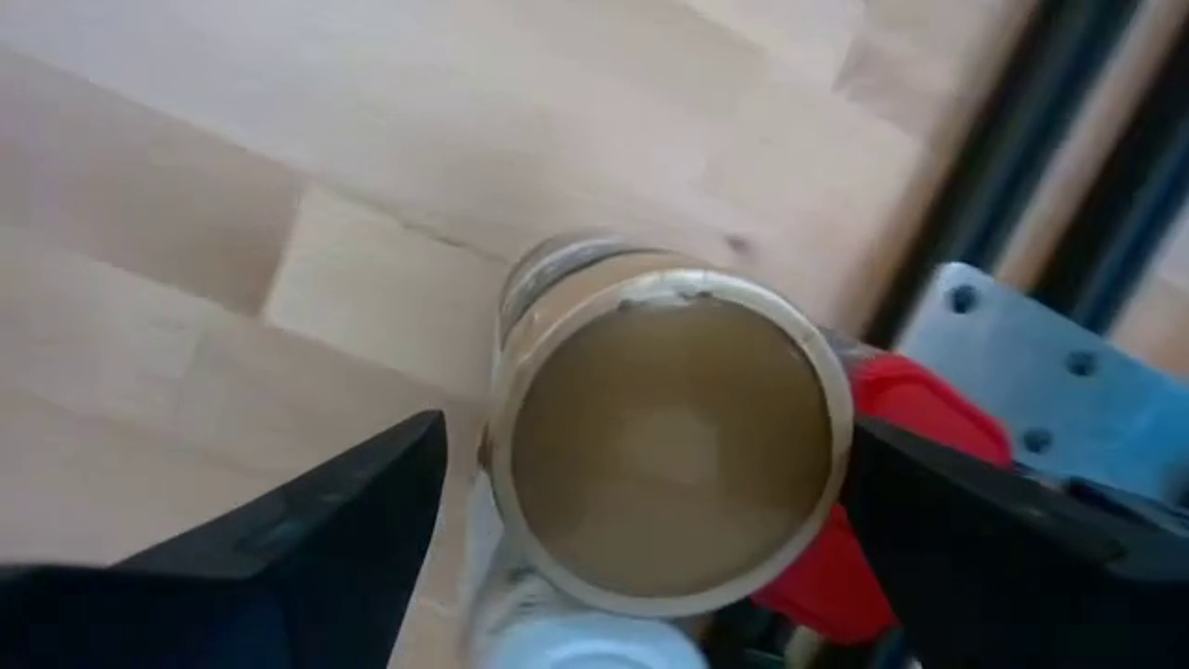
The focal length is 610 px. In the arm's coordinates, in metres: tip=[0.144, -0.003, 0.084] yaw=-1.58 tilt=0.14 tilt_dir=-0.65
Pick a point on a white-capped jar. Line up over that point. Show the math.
White-capped jar: pixel (556, 640)
Spot straight below the gripper: (653, 436)
Gap right in the picture ≈ -0.018 m
Gap up in the picture ≈ -0.037 m
Picture right, in the arm's axes = (cos(yaw), sin(yaw)) = (cos(-1.58), sin(-1.58)) = (-0.009, -1.000)
Picture up, in the arm's axes = (-sin(yaw), cos(yaw)) = (1.000, -0.009)
Move = gap right × picture right + gap up × picture up = -0.018 × (-0.009, -1.000) + (-0.037) × (1.000, -0.009) = (-0.037, 0.018) m
New position = tip + move = (0.144, -0.003) + (-0.037, 0.018) = (0.107, 0.015) m
Length of the move = √((-0.037)² + 0.018²) = 0.041 m
Lined up before the move (within 0.02 m)? 0.041 ≥ 0.02, so no
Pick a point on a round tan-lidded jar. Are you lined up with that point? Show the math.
Round tan-lidded jar: pixel (671, 446)
Spot straight below the gripper: (653, 436)
Gap right in the picture ≈ 0.002 m
Gap up in the picture ≈ 0.001 m
Picture right, in the arm's axes = (cos(yaw), sin(yaw)) = (cos(-1.58), sin(-1.58)) = (-0.009, -1.000)
Picture up, in the arm's axes = (-sin(yaw), cos(yaw)) = (1.000, -0.009)
Move = gap right × picture right + gap up × picture up = 0.002 × (-0.009, -1.000) + 0.001 × (1.000, -0.009) = (0.001, -0.002) m
New position = tip + move = (0.144, -0.003) + (0.001, -0.002) = (0.145, -0.005) m
Length of the move = √(0.001² + (-0.002)²) = 0.002 m
Lined up (within 0.02 m)? 0.002 < 0.02, so yes
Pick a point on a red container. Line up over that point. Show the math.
Red container: pixel (829, 580)
Spot straight below the gripper: (653, 436)
Gap right in the picture ≈ 0.045 m
Gap up in the picture ≈ -0.045 m
Picture right, in the arm's axes = (cos(yaw), sin(yaw)) = (cos(-1.58), sin(-1.58)) = (-0.009, -1.000)
Picture up, in the arm's axes = (-sin(yaw), cos(yaw)) = (1.000, -0.009)
Move = gap right × picture right + gap up × picture up = 0.045 × (-0.009, -1.000) + (-0.045) × (1.000, -0.009) = (-0.045, -0.045) m
New position = tip + move = (0.144, -0.003) + (-0.045, -0.045) = (0.099, -0.048) m
Length of the move = √((-0.045)² + (-0.045)²) = 0.064 m
Lined up before the move (within 0.02 m)? 0.064 ≥ 0.02, so no
